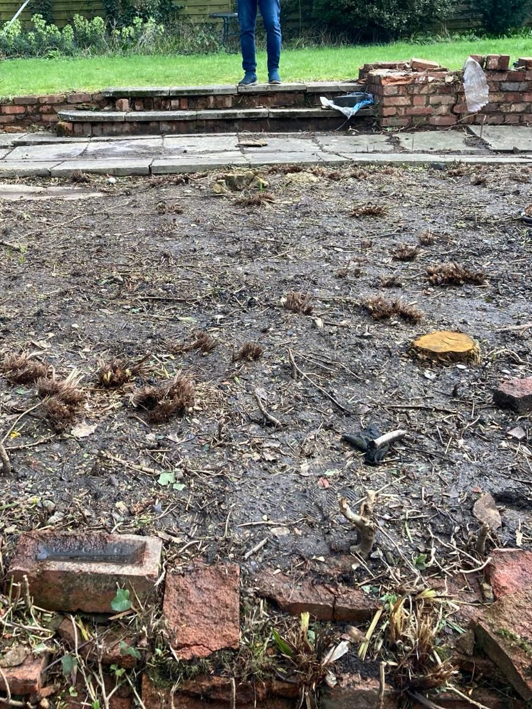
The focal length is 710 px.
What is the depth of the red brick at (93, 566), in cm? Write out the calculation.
Opposite edges: (8, 569), (159, 575)
Actual span ~ 31.7 cm
Apparent span = sqrt((159 - 8)**2 + (575 - 569)**2) = 151 px
Distance from the camera = focal length * actual span / apparent span = 710 * 31.7 / 151 = 149.1 cm
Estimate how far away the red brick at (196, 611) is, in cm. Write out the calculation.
Opposite edges: (199, 563), (199, 657)
Actual span ~ 19.1 cm
Apparent span = 657 - 563 = 94 px
Distance from the camera = focal length * actual span / apparent span = 710 * 19.1 / 94 = 144.3 cm
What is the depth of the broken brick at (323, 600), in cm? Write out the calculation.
Opposite edges: (255, 586), (375, 611)
Actual span ~ 25.3 cm
Apparent span = sqrt((375 - 255)**2 + (611 - 586)**2) = 123 px
Distance from the camera = focal length * actual span / apparent span = 710 * 25.3 / 123 = 146.0 cm
